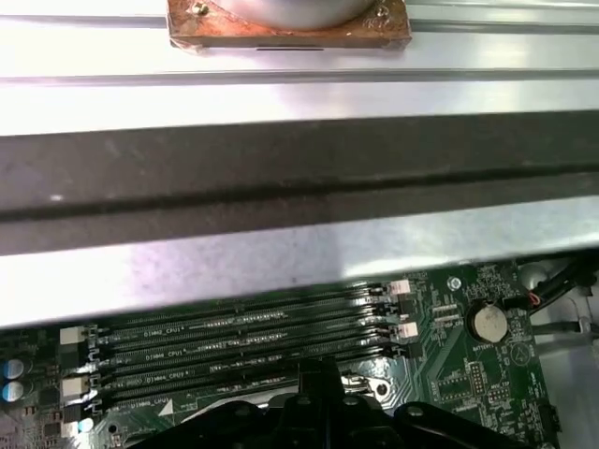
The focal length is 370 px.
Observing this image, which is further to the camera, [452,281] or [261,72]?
[261,72]

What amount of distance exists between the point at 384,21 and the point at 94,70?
0.605ft

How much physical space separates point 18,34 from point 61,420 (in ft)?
0.680

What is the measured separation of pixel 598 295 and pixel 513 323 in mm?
76

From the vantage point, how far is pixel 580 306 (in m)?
0.237

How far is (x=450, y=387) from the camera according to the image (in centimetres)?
19.4

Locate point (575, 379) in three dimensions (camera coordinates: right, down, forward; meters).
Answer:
(0.169, 0.092, 0.224)

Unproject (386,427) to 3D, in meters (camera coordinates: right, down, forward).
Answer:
(0.023, 0.051, 0.094)

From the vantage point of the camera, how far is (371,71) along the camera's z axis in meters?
0.248

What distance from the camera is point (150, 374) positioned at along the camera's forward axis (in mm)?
167

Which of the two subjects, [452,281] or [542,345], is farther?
[542,345]

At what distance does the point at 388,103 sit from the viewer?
246 mm

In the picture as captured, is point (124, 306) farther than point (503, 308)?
No

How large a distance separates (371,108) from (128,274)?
23.2 cm

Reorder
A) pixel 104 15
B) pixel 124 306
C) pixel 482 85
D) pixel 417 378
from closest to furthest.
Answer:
1. pixel 124 306
2. pixel 417 378
3. pixel 104 15
4. pixel 482 85

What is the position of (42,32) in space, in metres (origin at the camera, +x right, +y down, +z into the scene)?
(-0.147, -0.113, 0.211)

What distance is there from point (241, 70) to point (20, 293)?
0.222 metres

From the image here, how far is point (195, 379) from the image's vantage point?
17.1 cm

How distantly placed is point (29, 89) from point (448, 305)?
26.1cm

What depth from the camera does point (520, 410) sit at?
199 millimetres

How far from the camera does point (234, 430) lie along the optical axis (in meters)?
0.094

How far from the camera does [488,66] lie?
0.266 meters

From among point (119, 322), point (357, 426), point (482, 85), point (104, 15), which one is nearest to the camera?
point (357, 426)
